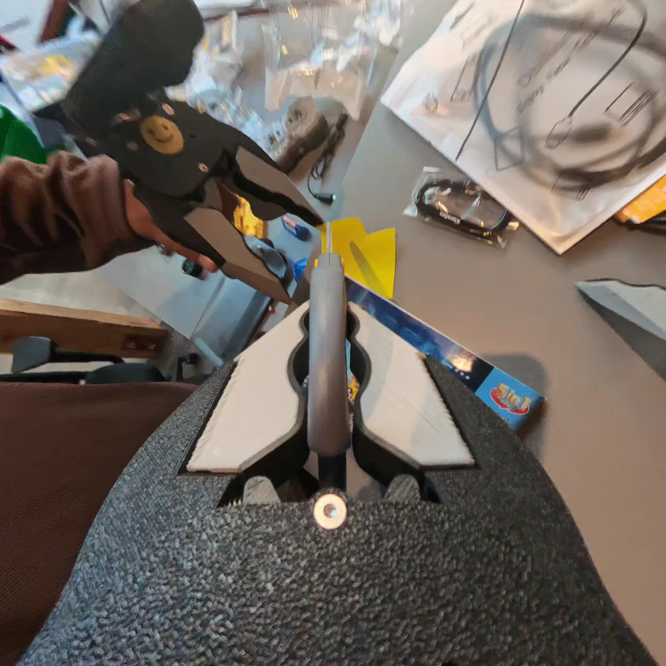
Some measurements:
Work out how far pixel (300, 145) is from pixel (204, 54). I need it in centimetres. It comes to 40.3 centimetres.
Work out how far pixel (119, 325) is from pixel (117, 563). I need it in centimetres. It comes to 166.9 centimetres.
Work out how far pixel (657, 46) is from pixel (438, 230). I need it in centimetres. It comes to 15.3 centimetres.
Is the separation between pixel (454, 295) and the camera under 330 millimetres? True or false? true
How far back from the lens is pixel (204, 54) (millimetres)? Pixel (204, 54) sits about 568 millimetres away.
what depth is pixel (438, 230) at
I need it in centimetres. Its depth is about 23.8 centimetres.
